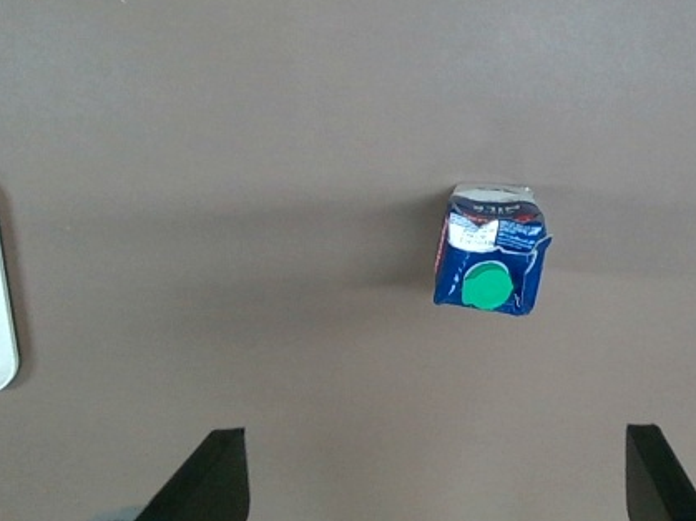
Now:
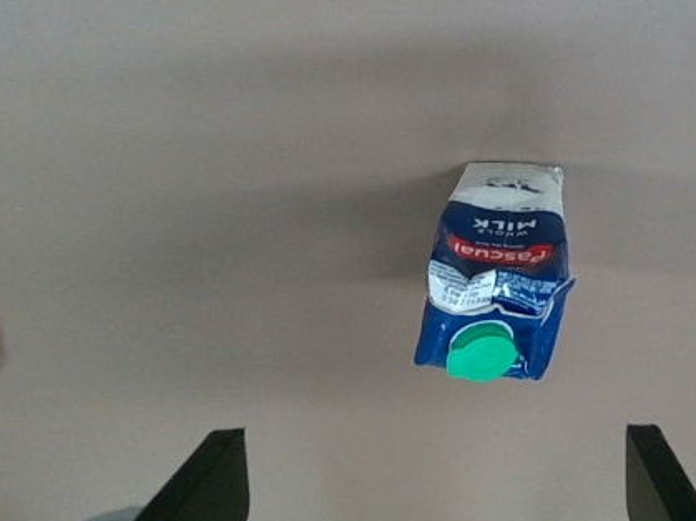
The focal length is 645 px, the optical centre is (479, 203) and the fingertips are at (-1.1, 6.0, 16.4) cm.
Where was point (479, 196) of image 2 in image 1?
[473, 194]
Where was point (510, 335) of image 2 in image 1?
[507, 272]
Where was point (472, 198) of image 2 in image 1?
[468, 195]
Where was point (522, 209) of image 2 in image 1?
[507, 201]
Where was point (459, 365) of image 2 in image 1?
[471, 293]
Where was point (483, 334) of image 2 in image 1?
[488, 268]
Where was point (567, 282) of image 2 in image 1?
[546, 238]
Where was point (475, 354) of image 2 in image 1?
[483, 284]
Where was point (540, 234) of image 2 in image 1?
[524, 211]
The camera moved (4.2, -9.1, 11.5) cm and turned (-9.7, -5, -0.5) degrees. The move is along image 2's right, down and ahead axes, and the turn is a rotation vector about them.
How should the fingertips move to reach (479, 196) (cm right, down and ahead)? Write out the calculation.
In image 1: (473, 194)
Lens distortion: small
With the camera's turn undone = (473, 194) rotated by (9.7, 5, 0.5) degrees = (530, 83)
Parallax in y = 83 − 196 = -113 px
Pixels from centre = 83 − 203 = -120 px
Depth = (focal length × move down − pixels from centre × move ahead) / parallax = (645 × (-9.1) − (-120) × 11.5) / (-113) = (-5869.5 − (-1380)) / (-113) = -4489.5 / (-113) = 39.7 cm
Right of the camera = (x − centre x) × depth / focal length = (479 − 479) × 39.7 / 645 = 0.0 cm
Down from the camera = (y − centre y) × depth / focal length = (196 − 203) × 39.7 / 645 = -0.4 cm
From the fingertips = (right, down, depth) − fingertips = (0.0, -0.4, 39.7) − (-1.1, 6.0, 16.4) = (1.1, -6.4, 23.3) cm
Is that point where the fingertips would close? no
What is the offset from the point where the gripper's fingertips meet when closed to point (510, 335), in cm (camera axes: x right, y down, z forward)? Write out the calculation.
In image 1: (507, 272)
Lens distortion: small
With the camera's turn undone = (507, 272) rotated by (9.7, 5, 0.5) degrees = (564, 163)
Parallax in y = 163 − 335 = -172 px
Pixels from centre = 163 − 203 = -40 px
Depth = (focal length × move down − pixels from centre × move ahead) / parallax = (645 × (-9.1) − (-40) × 11.5) / (-172) = (-5869.5 − (-460)) / (-172) = -5409.5 / (-172) = 31.5 cm
Right of the camera = (x − centre x) × depth / focal length = (510 − 479) × 31.5 / 645 = 1.5 cm
Down from the camera = (y − centre y) × depth / focal length = (335 − 203) × 31.5 / 645 = 6.4 cm
From the fingertips = (right, down, depth) − fingertips = (1.5, 6.4, 31.5) − (-1.1, 6.0, 16.4) = (2.6, 0.4, 15.1) cm
Is that point where the fingertips would close? no
